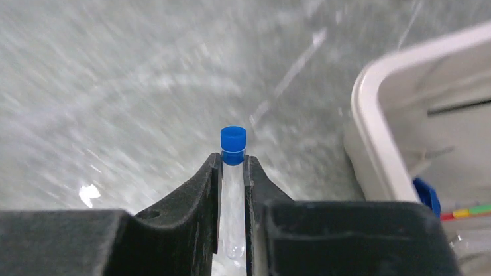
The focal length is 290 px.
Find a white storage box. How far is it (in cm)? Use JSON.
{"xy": [456, 148], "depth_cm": 30.0}
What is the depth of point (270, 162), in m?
0.317
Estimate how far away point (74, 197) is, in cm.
32.4
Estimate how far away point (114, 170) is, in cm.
32.7
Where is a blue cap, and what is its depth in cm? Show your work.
Location: (234, 133)
Edge pixels: (233, 126), (233, 164)
Size in pixels = 164 - 126 = 38 px
True size ≈ 1.9 cm
Depth = focal length × true size / size in pixels = 290 × 1.9 / 38 = 14.5 cm
